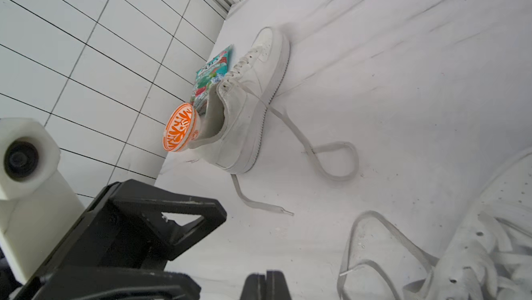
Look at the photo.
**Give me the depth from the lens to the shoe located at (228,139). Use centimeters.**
The shoe located at (228,139) sits about 44.4 centimeters away.

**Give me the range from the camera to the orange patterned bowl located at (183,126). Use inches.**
Estimated at 25.0 inches.

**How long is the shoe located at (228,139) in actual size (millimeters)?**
About 267 millimeters.

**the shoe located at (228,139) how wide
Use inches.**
Maybe 4.2 inches.

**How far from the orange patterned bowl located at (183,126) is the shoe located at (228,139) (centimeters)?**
It's about 23.4 centimeters.

